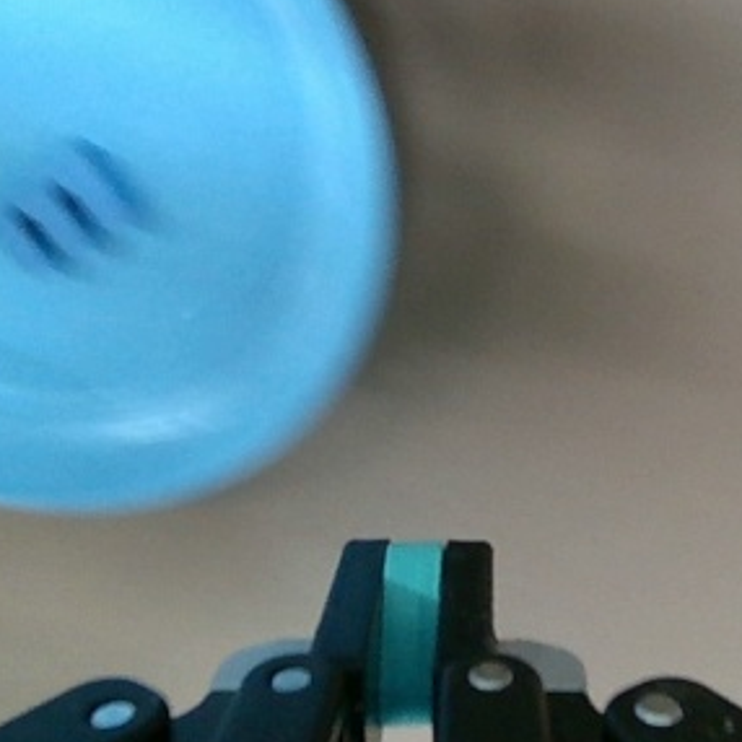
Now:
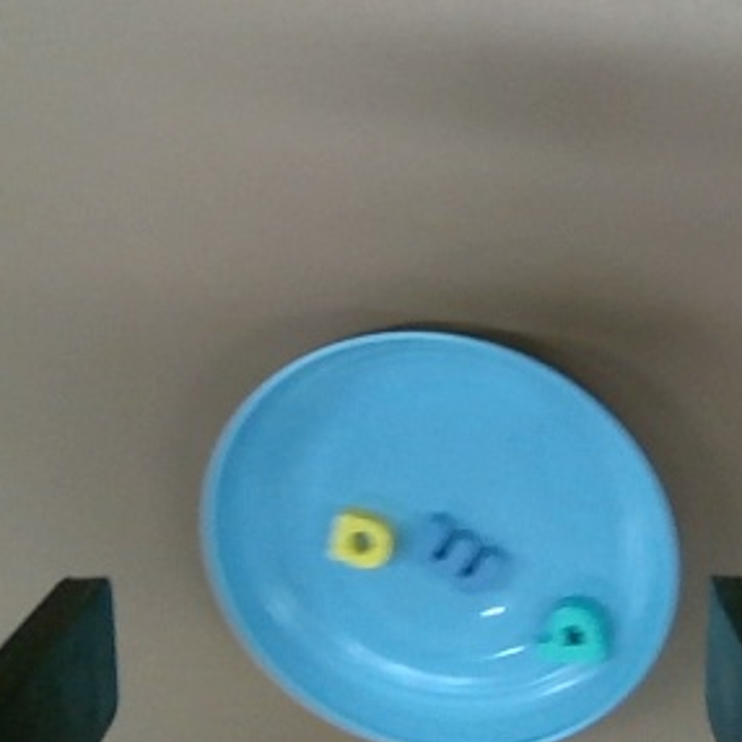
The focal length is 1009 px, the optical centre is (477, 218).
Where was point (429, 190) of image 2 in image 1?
out of view
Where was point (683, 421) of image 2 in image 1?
[441, 20]
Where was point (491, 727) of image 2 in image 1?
[58, 465]
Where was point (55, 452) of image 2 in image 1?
out of view
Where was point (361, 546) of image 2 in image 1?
out of view
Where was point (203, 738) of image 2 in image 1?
out of view
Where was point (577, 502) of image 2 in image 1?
[240, 128]
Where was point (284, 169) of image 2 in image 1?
out of view
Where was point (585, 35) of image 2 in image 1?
out of view
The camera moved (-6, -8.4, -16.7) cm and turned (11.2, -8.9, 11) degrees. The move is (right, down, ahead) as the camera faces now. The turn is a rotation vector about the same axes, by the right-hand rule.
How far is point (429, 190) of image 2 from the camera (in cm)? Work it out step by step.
Same point in image 1: out of view, so can't triangulate
Estimated depth ~ 40.4 cm
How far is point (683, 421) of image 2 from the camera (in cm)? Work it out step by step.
Same point in image 1: (441, 20)
Lens distortion: small
Corrected for the turn = (441, 20) rotated by (-11.2, 8.9, -11) degrees = (579, 214)
Shift in y = 214 - 421 = -207 px
Pixels from centre = 214 - 218 = -4 px
Depth = (focal length * move down - pixels from centre * move ahead) / shift = (1009 * (-8.4) - (-4) * (-16.7)) / (-207) = (-8475.6 - 66.8) / (-207) = -8542.4 / (-207) = 41.3 cm
